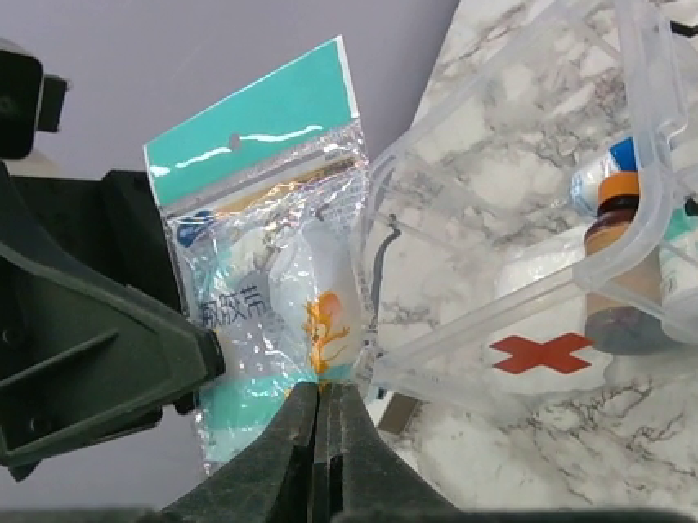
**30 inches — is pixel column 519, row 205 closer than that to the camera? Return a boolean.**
true

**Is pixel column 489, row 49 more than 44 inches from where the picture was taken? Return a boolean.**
false

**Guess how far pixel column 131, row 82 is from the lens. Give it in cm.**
61.8 centimeters

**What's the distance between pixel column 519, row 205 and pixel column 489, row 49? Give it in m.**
0.204 meters

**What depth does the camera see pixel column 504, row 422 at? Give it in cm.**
42.0 centimeters

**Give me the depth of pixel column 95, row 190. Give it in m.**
0.253 meters

